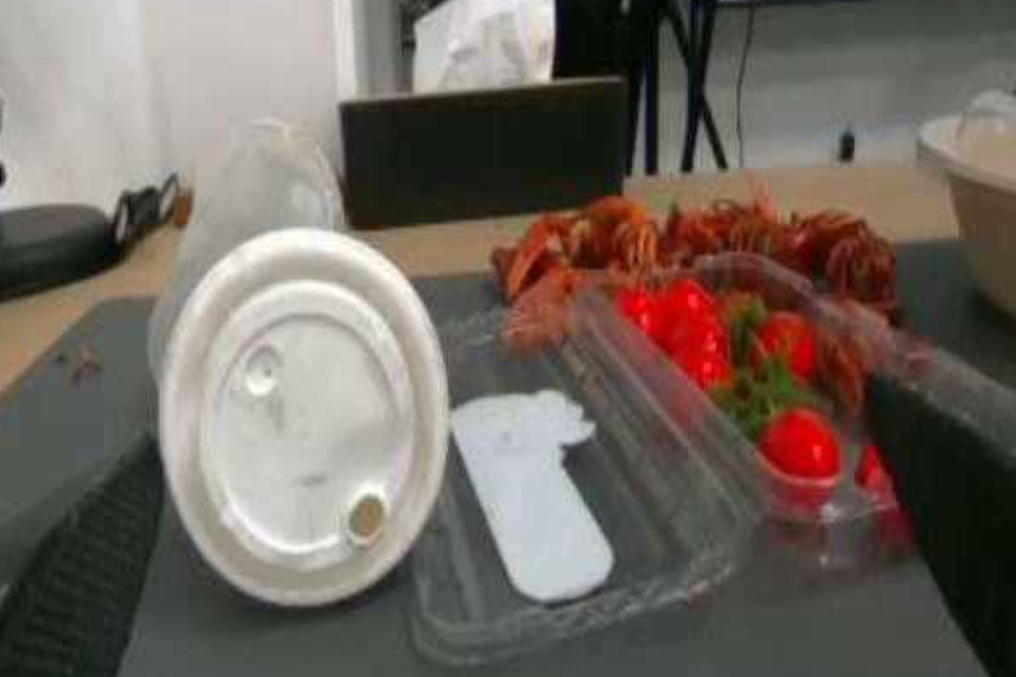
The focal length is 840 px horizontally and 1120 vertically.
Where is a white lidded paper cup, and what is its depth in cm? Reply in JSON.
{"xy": [306, 412], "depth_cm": 26.5}
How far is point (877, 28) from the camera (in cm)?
268.7
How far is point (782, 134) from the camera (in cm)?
279.8
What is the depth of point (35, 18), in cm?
71.6
